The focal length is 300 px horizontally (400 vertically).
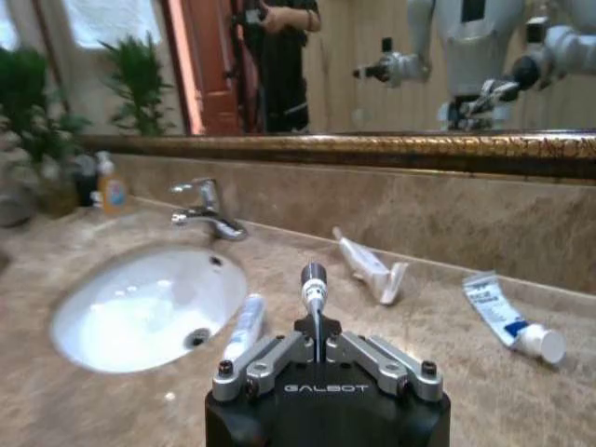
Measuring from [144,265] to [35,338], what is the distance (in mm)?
233

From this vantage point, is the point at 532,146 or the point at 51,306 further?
the point at 51,306

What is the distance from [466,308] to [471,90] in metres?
0.966

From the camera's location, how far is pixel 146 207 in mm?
1045

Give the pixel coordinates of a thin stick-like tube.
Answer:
[314, 282]

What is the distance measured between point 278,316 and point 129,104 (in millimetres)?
1132

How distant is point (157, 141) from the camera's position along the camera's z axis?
951 millimetres

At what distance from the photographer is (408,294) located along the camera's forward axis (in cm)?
49.9

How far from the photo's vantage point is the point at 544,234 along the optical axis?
45.2 centimetres

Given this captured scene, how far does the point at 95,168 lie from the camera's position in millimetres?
1146

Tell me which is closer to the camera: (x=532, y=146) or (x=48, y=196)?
(x=532, y=146)

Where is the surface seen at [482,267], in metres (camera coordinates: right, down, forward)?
(0.311, 0.048, 0.514)

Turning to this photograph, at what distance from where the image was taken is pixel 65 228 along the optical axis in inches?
39.00

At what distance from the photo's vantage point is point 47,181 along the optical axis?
1081 mm

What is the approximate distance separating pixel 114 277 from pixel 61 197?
2.045ft

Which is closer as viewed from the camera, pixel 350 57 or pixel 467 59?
pixel 467 59

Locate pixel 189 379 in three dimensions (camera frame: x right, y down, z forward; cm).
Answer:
(-15.5, 15.6, 42.0)

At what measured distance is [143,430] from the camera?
35.7 centimetres
